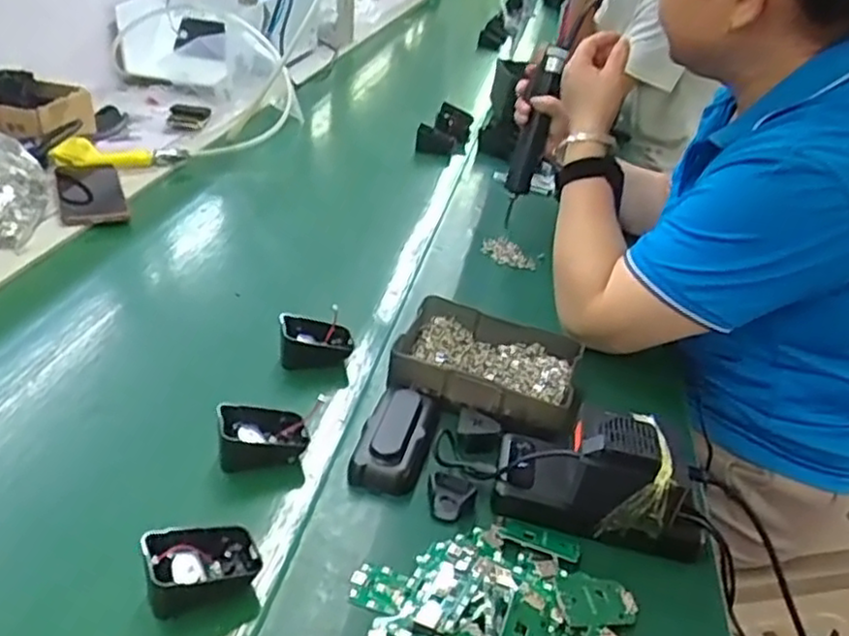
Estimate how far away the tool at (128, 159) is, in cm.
101.6
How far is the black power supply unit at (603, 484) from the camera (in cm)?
53.1
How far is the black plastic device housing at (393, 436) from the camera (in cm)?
57.6
